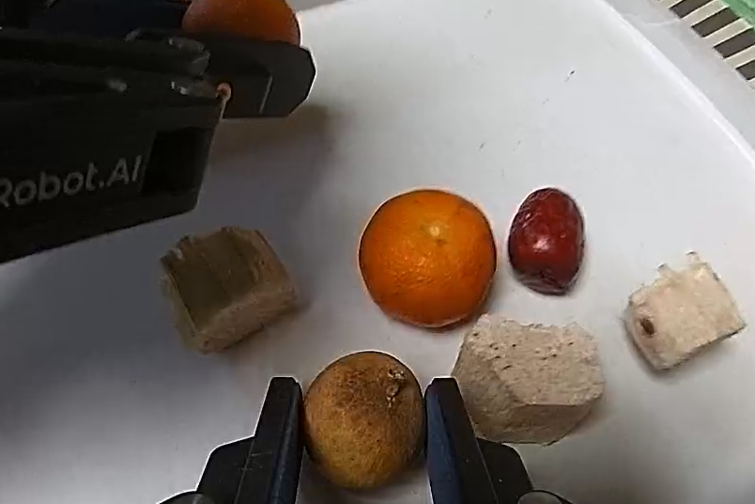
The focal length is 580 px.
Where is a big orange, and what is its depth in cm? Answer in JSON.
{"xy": [428, 255], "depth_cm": 12.6}
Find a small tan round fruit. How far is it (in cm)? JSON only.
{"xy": [365, 412], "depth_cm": 10.8}
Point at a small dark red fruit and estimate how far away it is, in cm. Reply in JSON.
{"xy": [547, 221], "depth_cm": 13.9}
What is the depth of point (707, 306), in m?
0.118
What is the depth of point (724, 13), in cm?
16.9
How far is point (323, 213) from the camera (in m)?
0.164
